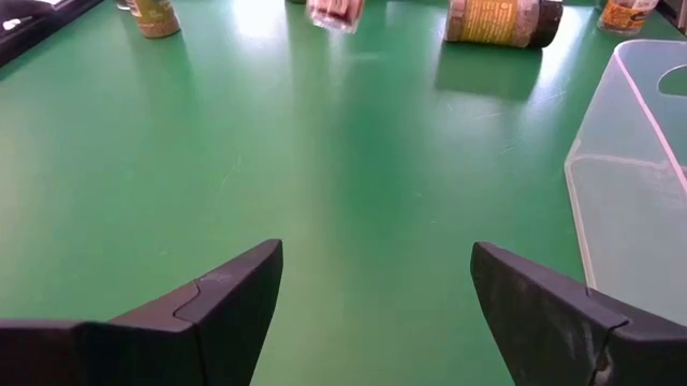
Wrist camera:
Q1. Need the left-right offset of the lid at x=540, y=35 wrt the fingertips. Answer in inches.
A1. Roughly 7.0 in to the right for the lid at x=540, y=35.

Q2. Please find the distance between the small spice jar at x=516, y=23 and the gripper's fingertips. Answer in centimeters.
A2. About 33.2 cm.

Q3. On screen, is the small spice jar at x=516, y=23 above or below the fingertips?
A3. In the photo, the small spice jar at x=516, y=23 is above the fingertips.

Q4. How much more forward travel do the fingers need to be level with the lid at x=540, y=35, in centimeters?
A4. Something like 27.4 cm.

